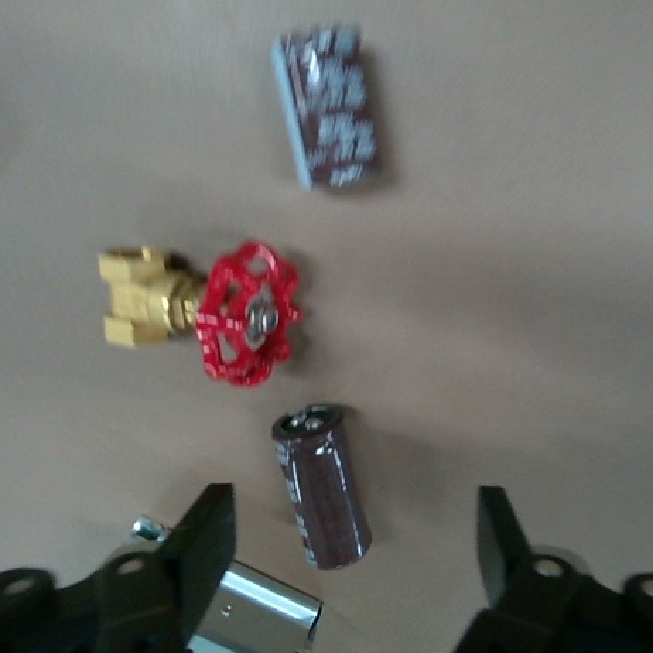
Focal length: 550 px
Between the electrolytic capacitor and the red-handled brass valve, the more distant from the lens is the electrolytic capacitor.
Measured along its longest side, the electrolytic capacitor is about 67 mm.
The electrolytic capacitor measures 27 mm across.
